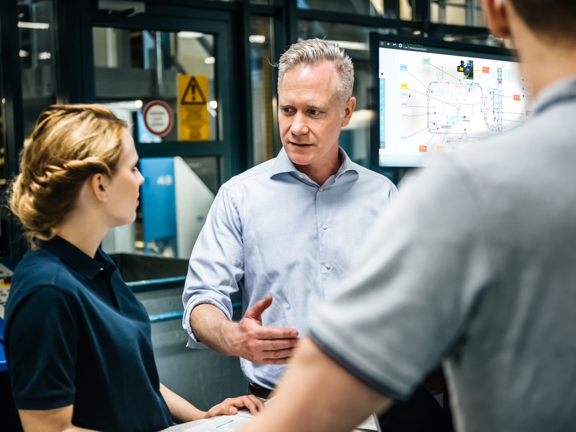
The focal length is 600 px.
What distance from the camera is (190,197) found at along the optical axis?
12.4 feet

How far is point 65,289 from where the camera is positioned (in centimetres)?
122

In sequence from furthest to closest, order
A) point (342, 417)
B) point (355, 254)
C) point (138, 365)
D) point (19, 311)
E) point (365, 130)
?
1. point (365, 130)
2. point (355, 254)
3. point (138, 365)
4. point (19, 311)
5. point (342, 417)

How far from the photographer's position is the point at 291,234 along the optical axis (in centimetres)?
189

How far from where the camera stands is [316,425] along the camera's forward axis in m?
0.45

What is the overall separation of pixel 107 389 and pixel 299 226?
81cm

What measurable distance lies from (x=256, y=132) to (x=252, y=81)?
0.33 metres

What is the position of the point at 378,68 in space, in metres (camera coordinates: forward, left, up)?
(2.47, -0.37, 0.60)

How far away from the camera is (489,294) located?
1.44 ft

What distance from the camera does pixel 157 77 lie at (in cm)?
362

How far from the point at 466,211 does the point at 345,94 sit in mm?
1646

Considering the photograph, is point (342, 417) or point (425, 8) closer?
point (342, 417)

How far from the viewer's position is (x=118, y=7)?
10.7ft

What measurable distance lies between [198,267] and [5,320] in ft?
2.20

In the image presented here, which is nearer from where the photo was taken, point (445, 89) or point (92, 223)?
point (92, 223)

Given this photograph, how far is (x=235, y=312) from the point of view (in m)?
3.82

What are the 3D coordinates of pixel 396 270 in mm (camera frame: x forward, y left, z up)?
(431, -77, -39)

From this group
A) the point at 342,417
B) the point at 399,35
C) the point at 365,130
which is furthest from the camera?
the point at 365,130

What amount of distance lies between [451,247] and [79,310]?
1002 millimetres

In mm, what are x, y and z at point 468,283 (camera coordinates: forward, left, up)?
(431, -128, -48)

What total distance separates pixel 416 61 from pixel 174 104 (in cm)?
165

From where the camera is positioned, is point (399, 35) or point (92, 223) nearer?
point (92, 223)

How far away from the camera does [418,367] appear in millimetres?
440
